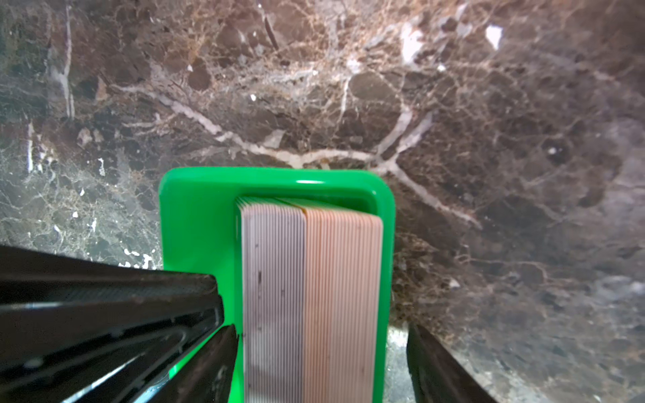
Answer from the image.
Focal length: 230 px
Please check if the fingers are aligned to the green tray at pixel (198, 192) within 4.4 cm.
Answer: No.
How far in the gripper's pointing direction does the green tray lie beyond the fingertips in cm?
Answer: About 3.1 cm.
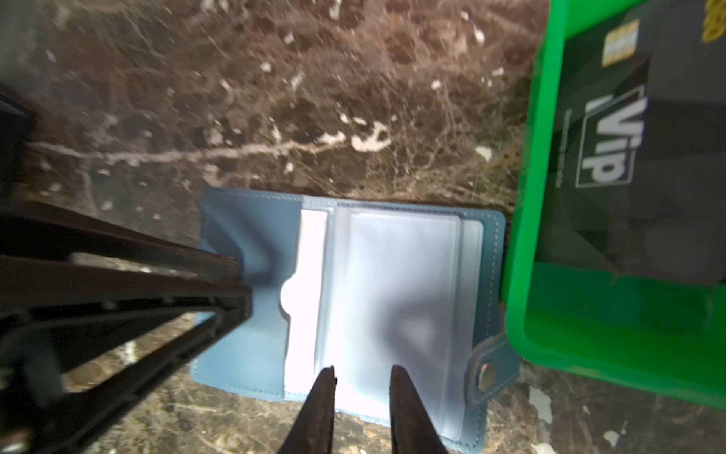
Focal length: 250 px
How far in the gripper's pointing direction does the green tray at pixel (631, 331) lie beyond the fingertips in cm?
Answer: About 1.5 cm.
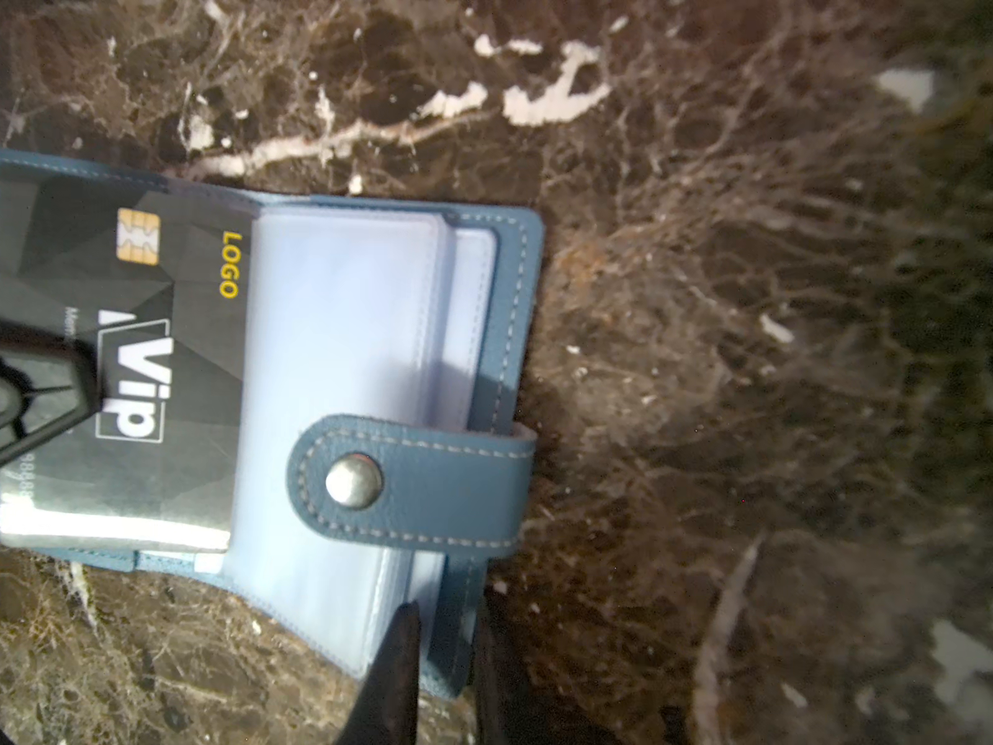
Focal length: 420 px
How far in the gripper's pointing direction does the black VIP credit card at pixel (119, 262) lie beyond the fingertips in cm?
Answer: About 4.2 cm.
